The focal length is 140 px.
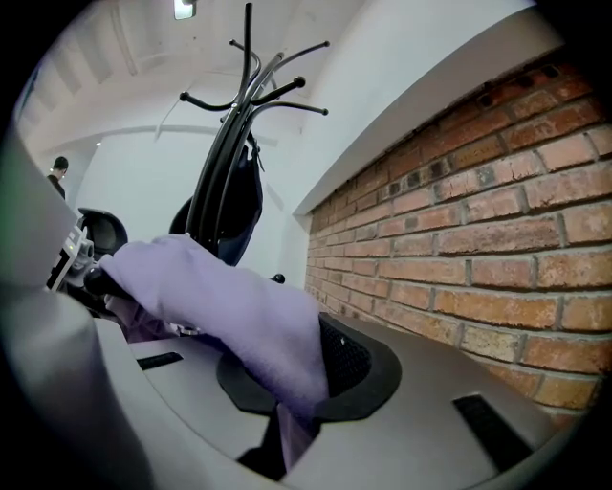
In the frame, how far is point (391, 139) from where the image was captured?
0.307 metres

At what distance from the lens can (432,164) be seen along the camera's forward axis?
0.833ft

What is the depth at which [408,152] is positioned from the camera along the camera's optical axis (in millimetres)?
317

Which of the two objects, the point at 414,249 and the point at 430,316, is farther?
the point at 414,249

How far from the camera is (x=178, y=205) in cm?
84.8

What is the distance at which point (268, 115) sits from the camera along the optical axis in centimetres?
112.4

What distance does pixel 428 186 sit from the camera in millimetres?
267

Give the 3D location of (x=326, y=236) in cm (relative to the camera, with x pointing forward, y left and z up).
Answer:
(76.8, -8.4, 3.6)

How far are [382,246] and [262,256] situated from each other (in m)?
0.864

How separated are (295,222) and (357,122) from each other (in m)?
0.763

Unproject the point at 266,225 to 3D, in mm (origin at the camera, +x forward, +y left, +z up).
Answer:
(1079, 343, 141)

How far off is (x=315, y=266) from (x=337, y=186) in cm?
46.8

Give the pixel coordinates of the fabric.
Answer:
(230, 305)

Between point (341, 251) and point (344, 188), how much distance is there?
29.6 centimetres

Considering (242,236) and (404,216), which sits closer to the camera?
(242,236)

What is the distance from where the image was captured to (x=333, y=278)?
63.1 cm

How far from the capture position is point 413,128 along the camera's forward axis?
25.5 cm

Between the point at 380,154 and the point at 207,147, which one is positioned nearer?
the point at 380,154
